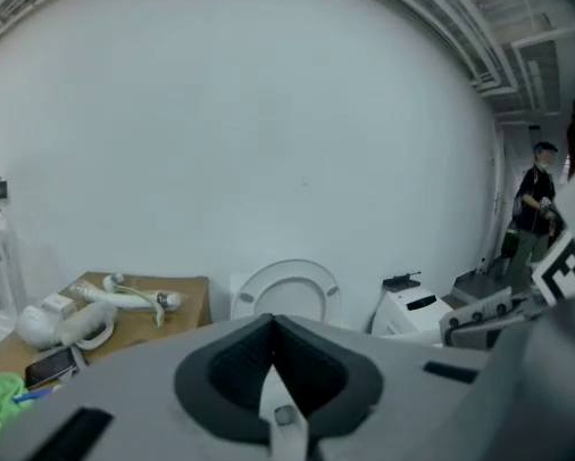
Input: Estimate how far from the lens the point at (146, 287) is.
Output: Estimated at 49.2 cm.
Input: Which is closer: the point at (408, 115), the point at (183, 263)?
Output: The point at (183, 263) is in front.
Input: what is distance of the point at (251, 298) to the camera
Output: Roughly 44.8 cm from the viewpoint.
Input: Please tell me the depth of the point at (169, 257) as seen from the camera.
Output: About 56.5 cm.
